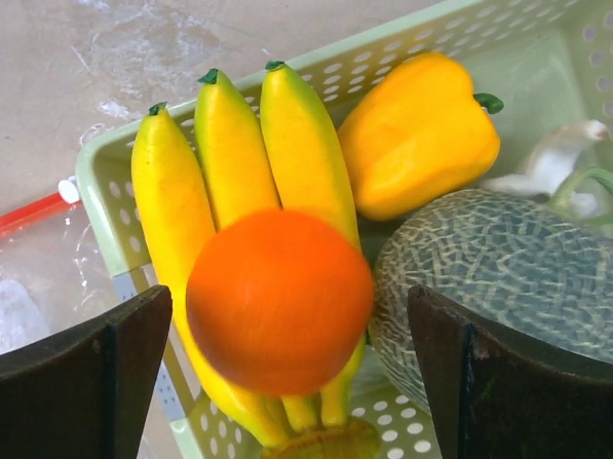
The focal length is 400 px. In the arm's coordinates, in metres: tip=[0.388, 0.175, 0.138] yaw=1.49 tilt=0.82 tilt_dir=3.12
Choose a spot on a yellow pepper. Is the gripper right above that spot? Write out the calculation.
Yellow pepper: pixel (418, 139)
Where the gripper would land: (288, 294)
Gap right in the image ≈ 0.059 m
Gap up in the image ≈ 0.065 m
Image right, in the arm's axes = (cos(yaw), sin(yaw)) = (cos(1.49), sin(1.49)) = (0.081, 0.997)
Image up, in the arm's axes = (-sin(yaw), cos(yaw)) = (-0.997, 0.081)
Move = gap right · image right + gap up · image up = 0.059 · (0.081, 0.997) + 0.065 · (-0.997, 0.081) = (-0.060, 0.064) m
Target = tip + move = (0.388, 0.175) + (-0.060, 0.064) = (0.328, 0.239) m
Distance to move = √((-0.060)² + 0.064²) = 0.088 m
Lined up (within 0.02 m)? 0.088 ≥ 0.02, so no
